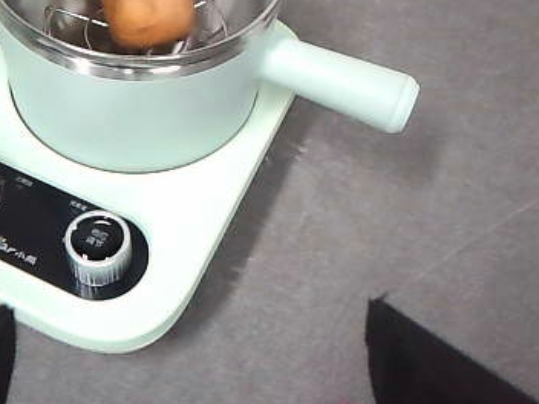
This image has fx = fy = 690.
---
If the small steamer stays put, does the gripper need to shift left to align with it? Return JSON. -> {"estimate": true}
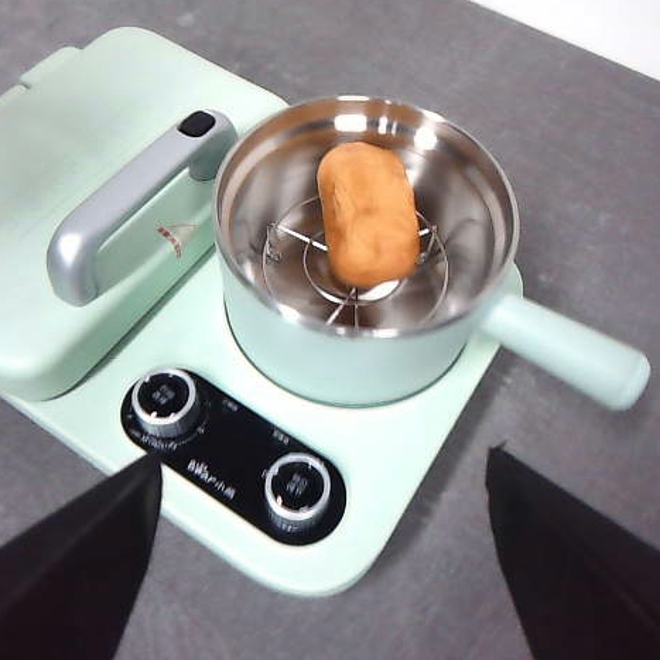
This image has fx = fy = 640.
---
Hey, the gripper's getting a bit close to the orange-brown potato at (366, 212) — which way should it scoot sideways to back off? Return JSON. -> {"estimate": "left"}
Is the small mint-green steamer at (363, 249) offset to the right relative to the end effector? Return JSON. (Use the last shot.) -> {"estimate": true}
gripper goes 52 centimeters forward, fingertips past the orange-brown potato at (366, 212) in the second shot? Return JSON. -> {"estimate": true}
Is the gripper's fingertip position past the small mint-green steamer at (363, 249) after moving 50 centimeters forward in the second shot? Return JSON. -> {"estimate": true}
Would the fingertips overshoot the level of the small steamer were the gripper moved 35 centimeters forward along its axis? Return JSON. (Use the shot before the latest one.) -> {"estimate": true}
